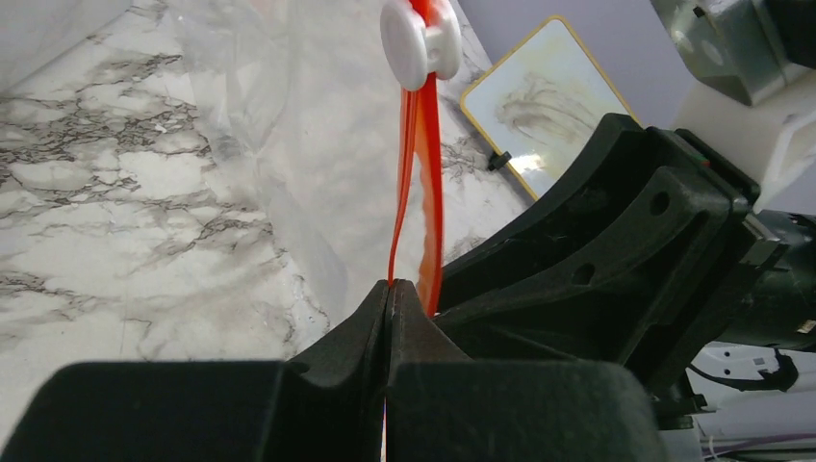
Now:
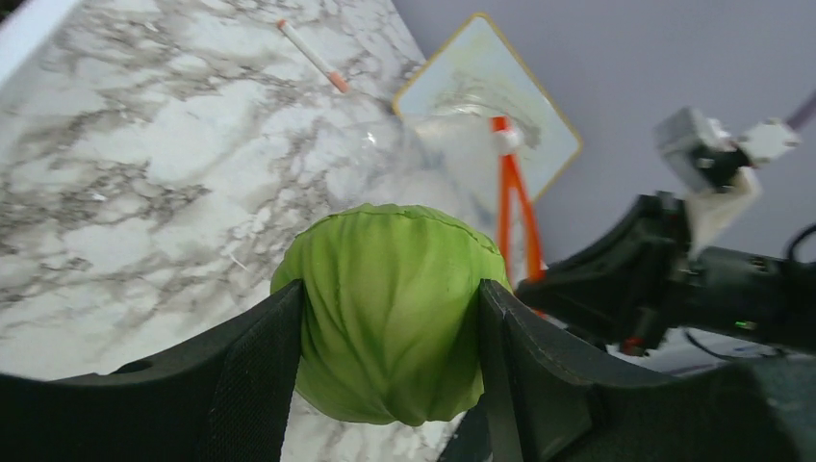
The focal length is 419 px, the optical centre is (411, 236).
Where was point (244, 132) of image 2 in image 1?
[309, 100]
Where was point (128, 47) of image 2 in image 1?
[212, 9]
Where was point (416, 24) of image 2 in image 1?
[488, 39]
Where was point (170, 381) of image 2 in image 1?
on the gripper
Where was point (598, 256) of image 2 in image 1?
moved
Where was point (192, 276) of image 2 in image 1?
[237, 220]
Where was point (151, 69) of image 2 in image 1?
[229, 31]
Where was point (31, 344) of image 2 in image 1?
[69, 248]
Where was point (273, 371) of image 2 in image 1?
on the gripper
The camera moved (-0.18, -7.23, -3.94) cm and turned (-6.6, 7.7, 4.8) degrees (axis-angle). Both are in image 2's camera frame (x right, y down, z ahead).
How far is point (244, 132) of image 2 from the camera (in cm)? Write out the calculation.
Match in image 1: (309, 100)
Lens distortion: small
Corrected for the turn = (309, 100) rotated by (6.6, -7.7, -4.8) degrees = (226, 49)
Shift in y = 49 - 132 = -83 px
Pixels from centre = 49 - 236 = -187 px
Depth = (focal length × move down - pixels from centre × move ahead) / shift = (419 × (-7.23) - (-187) × (-3.94)) / (-83) = (-3029.37 - 736.78) / (-83) = -3766.15 / (-83) = 45.4 cm
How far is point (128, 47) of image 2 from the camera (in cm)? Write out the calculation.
Match in image 1: (212, 9)
Lens distortion: small
Corrected for the turn = (212, 9) rotated by (6.6, -7.7, -4.8) degrees = (94, -58)
Shift in y = -58 - 47 = -105 px
Pixels from centre = -58 - 236 = -294 px
Depth = (focal length × move down - pixels from centre × move ahead) / shift = (419 × (-7.23) - (-294) × (-3.94)) / (-105) = (-3029.37 - 1158.36) / (-105) = -4187.73 / (-105) = 39.9 cm
